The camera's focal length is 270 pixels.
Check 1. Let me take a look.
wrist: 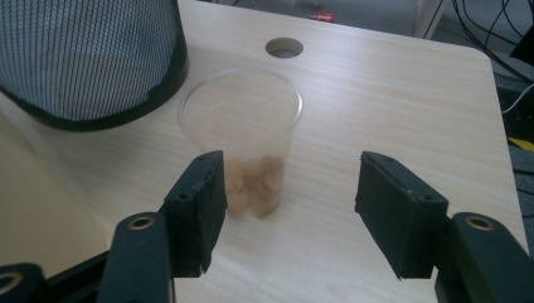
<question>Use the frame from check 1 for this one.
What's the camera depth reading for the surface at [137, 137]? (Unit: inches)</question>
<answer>10.4 inches from the camera.</answer>
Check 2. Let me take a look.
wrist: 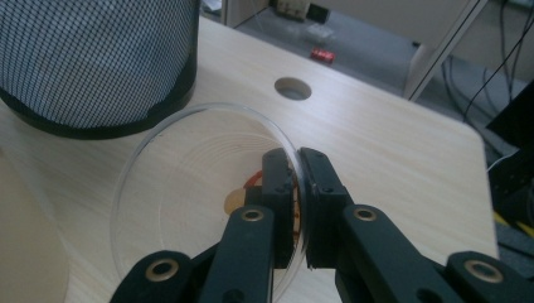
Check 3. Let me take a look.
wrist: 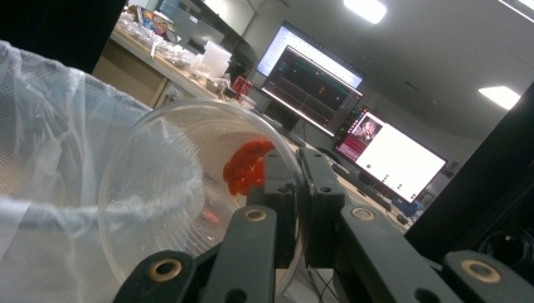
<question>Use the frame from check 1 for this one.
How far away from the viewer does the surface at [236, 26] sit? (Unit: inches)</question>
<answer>The depth is 15.1 inches.</answer>
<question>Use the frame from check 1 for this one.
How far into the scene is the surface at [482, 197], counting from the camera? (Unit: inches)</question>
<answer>Maybe 8.6 inches.</answer>
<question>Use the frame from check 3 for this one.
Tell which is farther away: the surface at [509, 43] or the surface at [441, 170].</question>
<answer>The surface at [509, 43] is the more distant one.</answer>
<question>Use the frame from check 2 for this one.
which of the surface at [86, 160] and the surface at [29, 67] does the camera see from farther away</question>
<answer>The surface at [86, 160] is further away.</answer>
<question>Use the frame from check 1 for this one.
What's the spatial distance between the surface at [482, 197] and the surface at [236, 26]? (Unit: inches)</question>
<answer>Looks like 13.6 inches.</answer>
